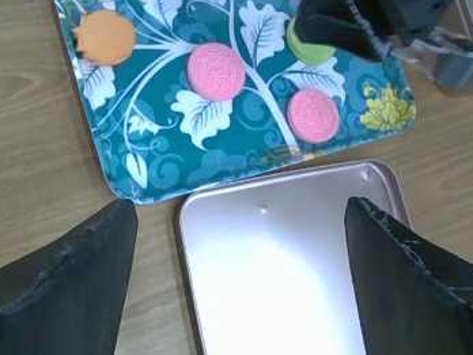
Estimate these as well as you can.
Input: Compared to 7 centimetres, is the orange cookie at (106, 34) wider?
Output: no
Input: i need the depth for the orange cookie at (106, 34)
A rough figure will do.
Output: ~36 centimetres
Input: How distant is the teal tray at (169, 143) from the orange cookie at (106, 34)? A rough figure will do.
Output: ~8 centimetres
